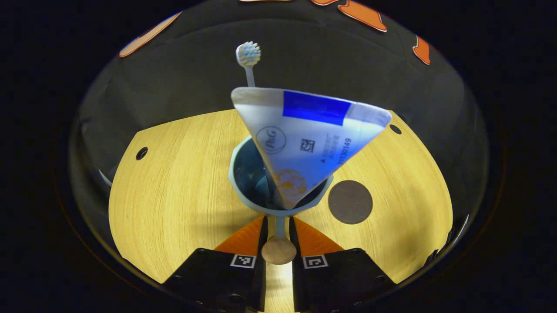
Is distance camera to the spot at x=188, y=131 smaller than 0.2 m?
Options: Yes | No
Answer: No
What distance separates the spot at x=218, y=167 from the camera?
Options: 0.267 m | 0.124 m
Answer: 0.267 m
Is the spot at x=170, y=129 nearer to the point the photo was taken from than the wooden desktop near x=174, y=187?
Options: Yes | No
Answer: No
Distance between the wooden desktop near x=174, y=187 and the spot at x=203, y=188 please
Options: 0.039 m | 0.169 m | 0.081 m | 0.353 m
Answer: 0.081 m
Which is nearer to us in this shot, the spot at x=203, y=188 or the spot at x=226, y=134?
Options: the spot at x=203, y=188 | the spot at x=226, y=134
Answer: the spot at x=203, y=188
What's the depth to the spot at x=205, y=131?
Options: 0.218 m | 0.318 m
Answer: 0.318 m
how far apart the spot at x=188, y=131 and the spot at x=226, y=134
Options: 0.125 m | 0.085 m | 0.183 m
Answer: 0.125 m
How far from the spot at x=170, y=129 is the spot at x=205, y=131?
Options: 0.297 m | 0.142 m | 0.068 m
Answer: 0.142 m
